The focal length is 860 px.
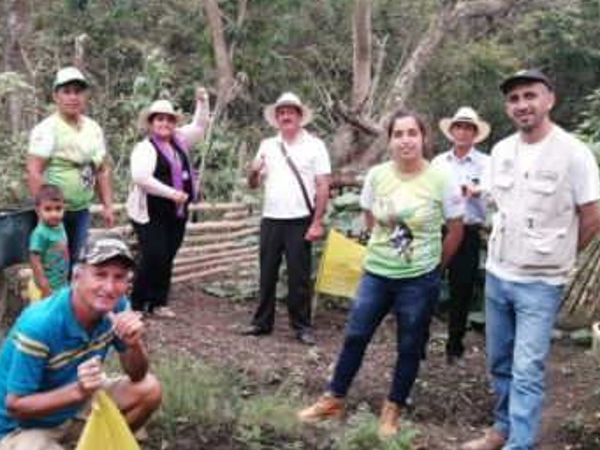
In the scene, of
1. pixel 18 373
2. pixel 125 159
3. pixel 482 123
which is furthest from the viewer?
pixel 125 159

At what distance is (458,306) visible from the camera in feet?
17.5

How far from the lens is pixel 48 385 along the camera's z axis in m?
2.76

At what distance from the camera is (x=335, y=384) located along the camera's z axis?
4.10 metres

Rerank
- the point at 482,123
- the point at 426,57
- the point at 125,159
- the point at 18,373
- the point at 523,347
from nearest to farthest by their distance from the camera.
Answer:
1. the point at 18,373
2. the point at 523,347
3. the point at 482,123
4. the point at 125,159
5. the point at 426,57

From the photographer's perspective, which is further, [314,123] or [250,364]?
[314,123]

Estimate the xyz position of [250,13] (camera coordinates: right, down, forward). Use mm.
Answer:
(-718, -3083, 12544)

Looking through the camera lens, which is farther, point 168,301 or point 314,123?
point 314,123

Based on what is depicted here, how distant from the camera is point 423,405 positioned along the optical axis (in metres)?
4.63

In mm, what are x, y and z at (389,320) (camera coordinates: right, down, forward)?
(656, 701, 6326)

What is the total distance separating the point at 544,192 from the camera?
332cm

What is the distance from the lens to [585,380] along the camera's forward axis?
5.24m

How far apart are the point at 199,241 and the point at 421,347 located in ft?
13.7

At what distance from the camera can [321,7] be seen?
596 inches

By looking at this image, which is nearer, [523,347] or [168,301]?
[523,347]

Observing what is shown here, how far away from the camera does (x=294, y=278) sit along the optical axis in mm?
5484

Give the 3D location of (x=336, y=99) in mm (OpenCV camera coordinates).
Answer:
(348, -1189, 8169)

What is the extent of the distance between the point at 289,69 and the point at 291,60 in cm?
27

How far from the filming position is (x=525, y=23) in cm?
1614

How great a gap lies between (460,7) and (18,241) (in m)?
8.78

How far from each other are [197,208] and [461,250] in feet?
10.3

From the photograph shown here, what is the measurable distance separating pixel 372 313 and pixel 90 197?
72.6 inches

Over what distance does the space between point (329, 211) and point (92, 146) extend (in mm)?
2405
